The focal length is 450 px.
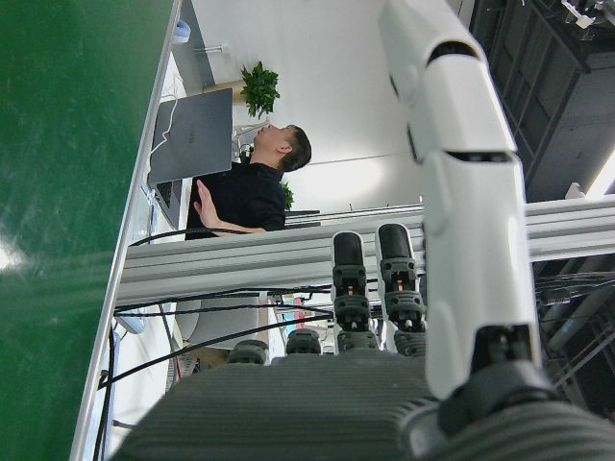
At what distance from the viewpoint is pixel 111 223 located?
0.33 meters

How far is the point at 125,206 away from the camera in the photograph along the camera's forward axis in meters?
0.35

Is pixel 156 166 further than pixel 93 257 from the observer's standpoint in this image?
Yes

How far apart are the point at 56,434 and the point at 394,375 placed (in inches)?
8.42

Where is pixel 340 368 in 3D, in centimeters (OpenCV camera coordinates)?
(0.7, 3.1, 10.3)

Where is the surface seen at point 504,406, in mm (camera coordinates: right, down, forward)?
(30, 27, 69)

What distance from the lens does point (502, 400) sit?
6.9 centimetres

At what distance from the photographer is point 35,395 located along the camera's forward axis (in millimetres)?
216

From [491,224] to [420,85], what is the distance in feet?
0.11

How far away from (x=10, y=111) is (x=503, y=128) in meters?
0.23

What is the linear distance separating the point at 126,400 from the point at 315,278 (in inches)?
25.28

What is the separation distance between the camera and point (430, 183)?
8.6 cm

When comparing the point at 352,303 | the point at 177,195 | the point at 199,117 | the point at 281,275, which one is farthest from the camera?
the point at 177,195

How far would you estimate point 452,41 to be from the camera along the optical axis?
0.308ft

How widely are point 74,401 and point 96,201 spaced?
12.8 centimetres

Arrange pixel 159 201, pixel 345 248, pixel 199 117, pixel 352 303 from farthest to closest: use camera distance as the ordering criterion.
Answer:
1. pixel 199 117
2. pixel 159 201
3. pixel 345 248
4. pixel 352 303

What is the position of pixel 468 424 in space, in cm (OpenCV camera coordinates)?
(2.6, 3.1, 7.2)

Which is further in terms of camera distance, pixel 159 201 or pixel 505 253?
pixel 159 201

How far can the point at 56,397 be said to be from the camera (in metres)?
0.23

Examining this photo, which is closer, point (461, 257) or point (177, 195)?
point (461, 257)

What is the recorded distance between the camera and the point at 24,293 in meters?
0.21

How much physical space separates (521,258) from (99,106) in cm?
31.8

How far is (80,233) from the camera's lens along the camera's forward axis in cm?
27.5
